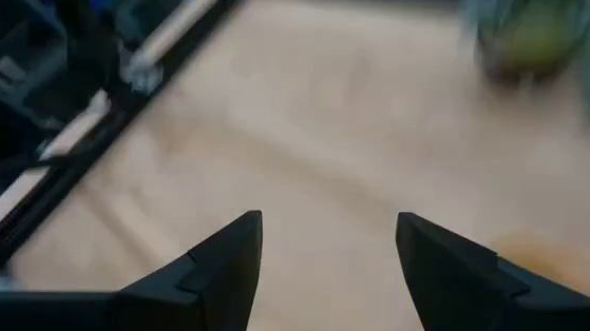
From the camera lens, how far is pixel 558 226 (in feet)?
1.013

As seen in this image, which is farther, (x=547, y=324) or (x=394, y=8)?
(x=394, y=8)

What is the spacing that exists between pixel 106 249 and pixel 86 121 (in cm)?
31.0

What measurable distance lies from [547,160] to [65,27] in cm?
65.3

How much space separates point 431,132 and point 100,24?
52.9 centimetres

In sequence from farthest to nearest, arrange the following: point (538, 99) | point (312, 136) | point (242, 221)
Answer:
point (312, 136)
point (538, 99)
point (242, 221)

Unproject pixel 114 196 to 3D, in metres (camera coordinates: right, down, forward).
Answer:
(-0.304, 0.052, 0.575)

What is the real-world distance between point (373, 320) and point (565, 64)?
1.101 ft

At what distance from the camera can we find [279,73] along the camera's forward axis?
0.561 m

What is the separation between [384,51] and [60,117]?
264.0 centimetres

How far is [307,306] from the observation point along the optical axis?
1.192 ft

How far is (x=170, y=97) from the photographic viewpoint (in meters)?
0.650

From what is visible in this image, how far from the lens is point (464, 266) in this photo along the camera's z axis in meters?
0.069

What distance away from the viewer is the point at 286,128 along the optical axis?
498mm

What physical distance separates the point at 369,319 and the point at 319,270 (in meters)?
0.073

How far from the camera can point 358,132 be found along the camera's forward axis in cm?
44.5

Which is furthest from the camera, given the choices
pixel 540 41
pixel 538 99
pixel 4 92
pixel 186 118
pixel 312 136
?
pixel 4 92

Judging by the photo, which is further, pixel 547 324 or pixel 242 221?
pixel 242 221

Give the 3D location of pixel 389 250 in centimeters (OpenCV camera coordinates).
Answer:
(10.0, 8.9, 35.8)

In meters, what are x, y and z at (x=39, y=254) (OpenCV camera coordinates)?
(-0.433, 0.151, 0.579)

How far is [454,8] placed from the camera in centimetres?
48.1

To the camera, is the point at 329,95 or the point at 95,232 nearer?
the point at 329,95

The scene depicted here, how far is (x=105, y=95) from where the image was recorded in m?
0.637
